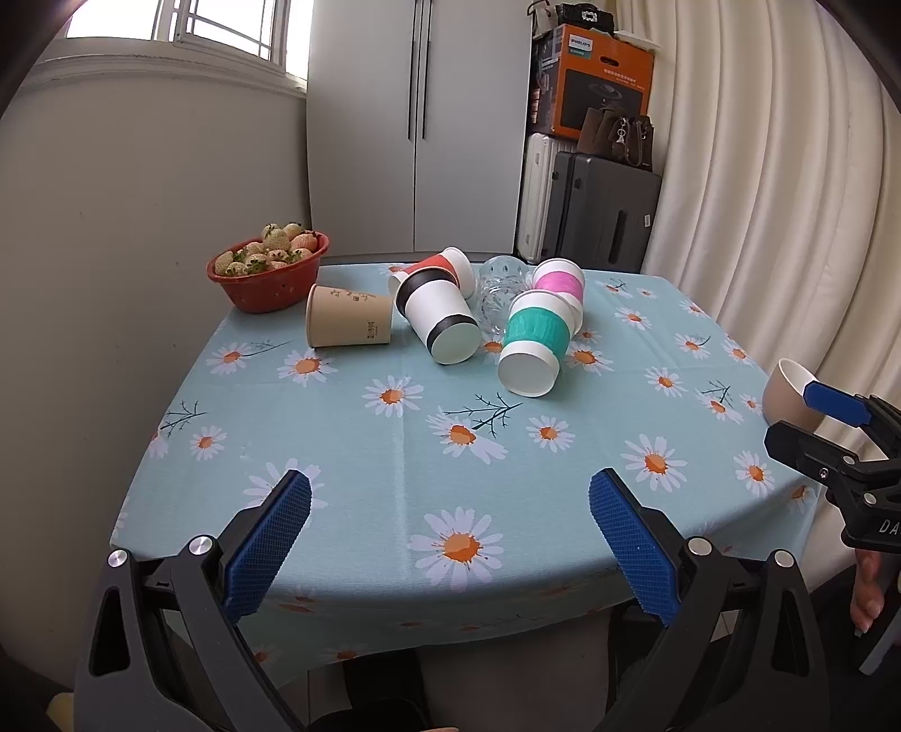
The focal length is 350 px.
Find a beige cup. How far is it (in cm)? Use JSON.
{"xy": [339, 316], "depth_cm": 33.3}
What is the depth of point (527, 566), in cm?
19.6
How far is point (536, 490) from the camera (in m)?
0.24
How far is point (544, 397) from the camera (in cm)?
32.5
